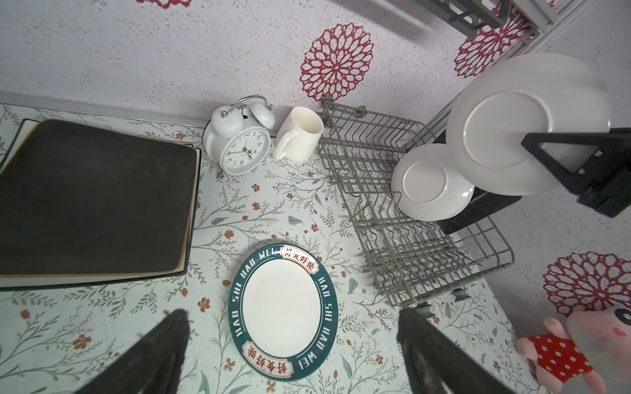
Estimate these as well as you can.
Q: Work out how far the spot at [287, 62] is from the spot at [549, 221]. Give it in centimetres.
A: 71.2
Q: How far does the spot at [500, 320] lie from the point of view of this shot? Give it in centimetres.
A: 54.3
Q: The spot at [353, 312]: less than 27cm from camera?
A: no
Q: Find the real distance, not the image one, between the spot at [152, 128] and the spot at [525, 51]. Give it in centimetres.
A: 88.7
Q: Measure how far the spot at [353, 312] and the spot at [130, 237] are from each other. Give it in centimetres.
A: 35.2
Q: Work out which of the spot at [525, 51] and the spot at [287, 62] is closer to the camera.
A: spot at [287, 62]
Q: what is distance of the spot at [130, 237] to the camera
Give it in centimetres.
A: 26.9
